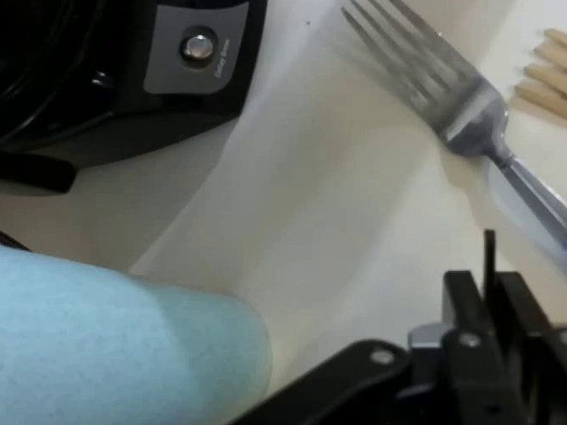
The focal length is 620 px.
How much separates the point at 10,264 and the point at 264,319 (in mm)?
106

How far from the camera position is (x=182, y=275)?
290mm

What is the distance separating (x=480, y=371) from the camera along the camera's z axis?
107 millimetres

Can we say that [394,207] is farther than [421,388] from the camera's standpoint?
Yes

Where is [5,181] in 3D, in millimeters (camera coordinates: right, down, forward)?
(-136, -15, 333)

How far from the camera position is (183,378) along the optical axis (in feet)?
0.678

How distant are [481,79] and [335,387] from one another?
0.451 ft

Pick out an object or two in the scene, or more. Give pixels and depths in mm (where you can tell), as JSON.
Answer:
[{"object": "metal fork", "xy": [477, 117], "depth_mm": 205}, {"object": "black measuring spoon", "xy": [489, 256]}]

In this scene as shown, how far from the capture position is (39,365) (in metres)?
0.165

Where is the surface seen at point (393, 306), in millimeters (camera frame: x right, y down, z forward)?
(40, 34, 222)

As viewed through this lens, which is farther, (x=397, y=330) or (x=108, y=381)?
(x=397, y=330)

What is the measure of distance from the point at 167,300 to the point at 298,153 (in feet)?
0.267

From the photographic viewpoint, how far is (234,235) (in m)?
0.274

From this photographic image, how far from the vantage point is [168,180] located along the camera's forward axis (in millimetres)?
304

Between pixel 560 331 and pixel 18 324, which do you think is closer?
pixel 560 331

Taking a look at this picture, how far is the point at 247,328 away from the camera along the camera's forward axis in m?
0.244

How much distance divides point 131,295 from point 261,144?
0.094 meters

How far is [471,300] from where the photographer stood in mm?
142
